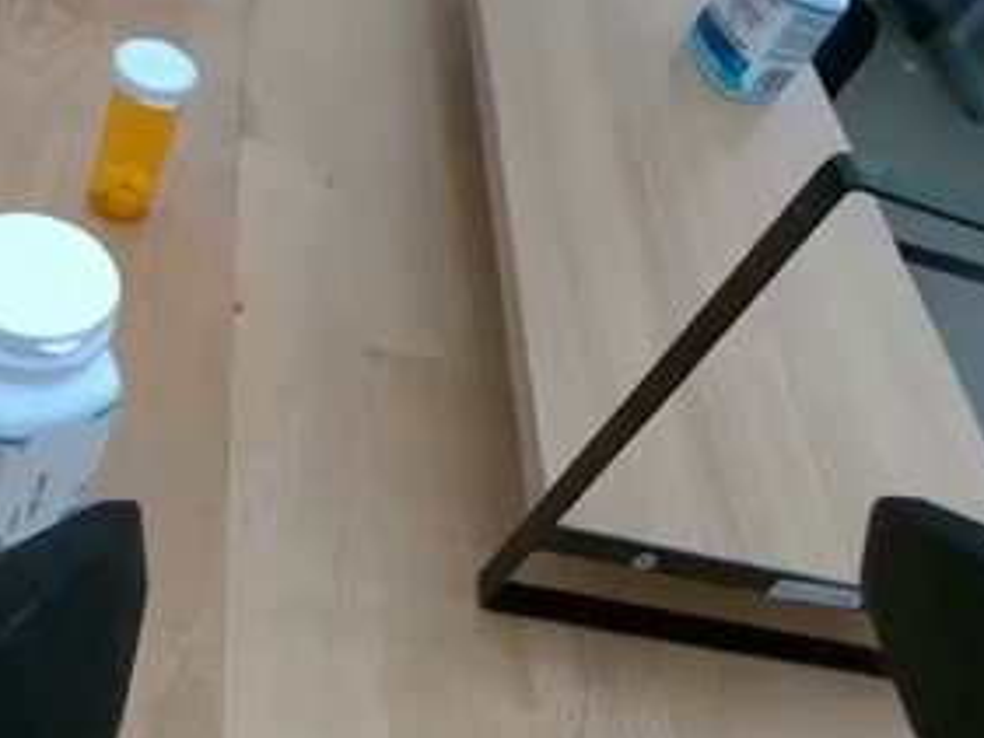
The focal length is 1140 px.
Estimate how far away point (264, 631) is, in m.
0.315
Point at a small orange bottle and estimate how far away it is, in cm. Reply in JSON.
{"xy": [159, 75], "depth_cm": 35.4}
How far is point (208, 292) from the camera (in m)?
0.388
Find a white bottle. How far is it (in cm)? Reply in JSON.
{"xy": [19, 382], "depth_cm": 25.5}
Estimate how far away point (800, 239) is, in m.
0.237
